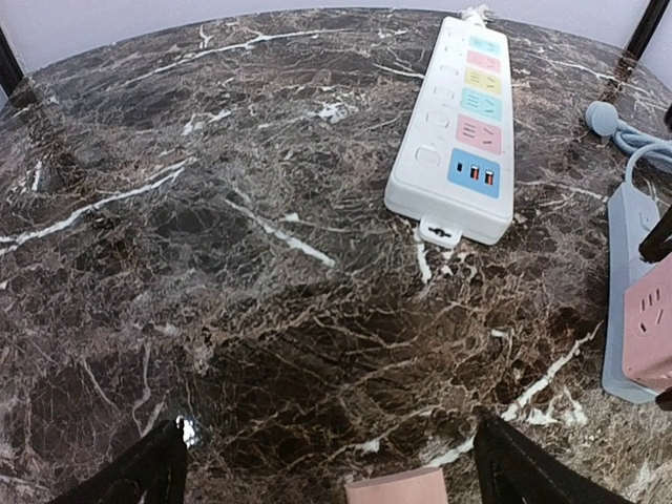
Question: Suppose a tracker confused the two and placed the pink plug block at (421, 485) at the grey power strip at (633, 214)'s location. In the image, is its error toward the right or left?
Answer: Right

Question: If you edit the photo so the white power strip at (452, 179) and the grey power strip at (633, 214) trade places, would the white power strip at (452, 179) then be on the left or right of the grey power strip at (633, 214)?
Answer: Right

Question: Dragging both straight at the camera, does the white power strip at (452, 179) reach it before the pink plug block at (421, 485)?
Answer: No

